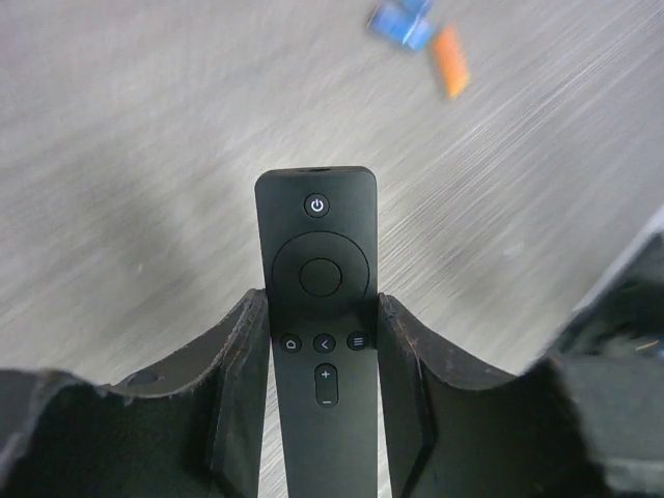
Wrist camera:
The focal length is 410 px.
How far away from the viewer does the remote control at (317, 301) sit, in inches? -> Its depth is about 5.5 in.
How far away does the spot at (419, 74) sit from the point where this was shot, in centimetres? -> I'd say 29.9 cm.
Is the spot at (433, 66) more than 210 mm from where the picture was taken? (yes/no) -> Yes
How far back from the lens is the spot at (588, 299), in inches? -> 15.6 in from the camera.
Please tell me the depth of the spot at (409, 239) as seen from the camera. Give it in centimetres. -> It's about 29.7 cm away.
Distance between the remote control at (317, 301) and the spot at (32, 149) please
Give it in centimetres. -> Around 16.4 cm.
